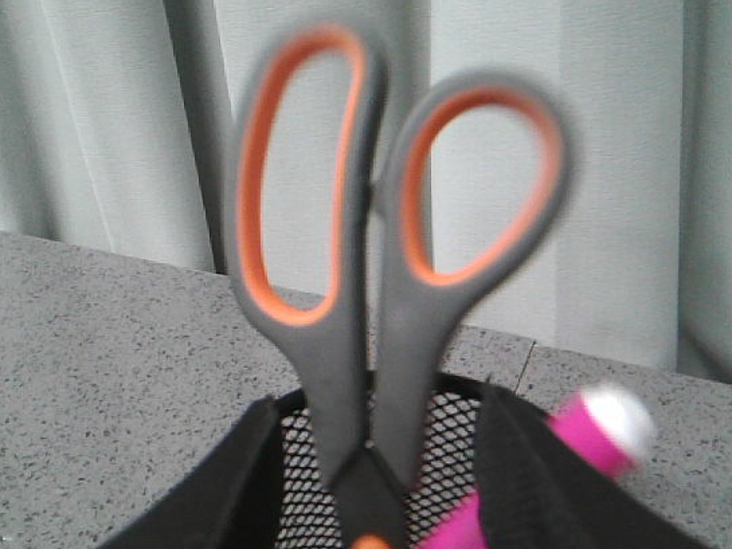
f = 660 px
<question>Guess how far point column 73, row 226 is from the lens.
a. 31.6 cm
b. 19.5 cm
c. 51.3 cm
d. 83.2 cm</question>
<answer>c.</answer>
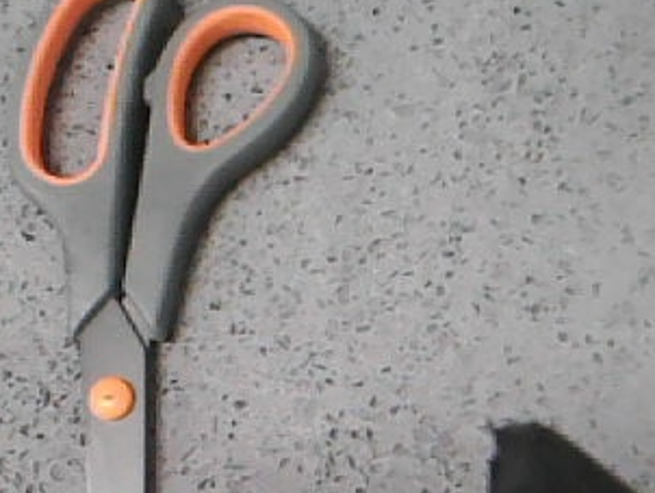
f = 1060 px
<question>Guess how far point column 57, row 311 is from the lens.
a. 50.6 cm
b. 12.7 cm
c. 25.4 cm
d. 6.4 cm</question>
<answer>c.</answer>
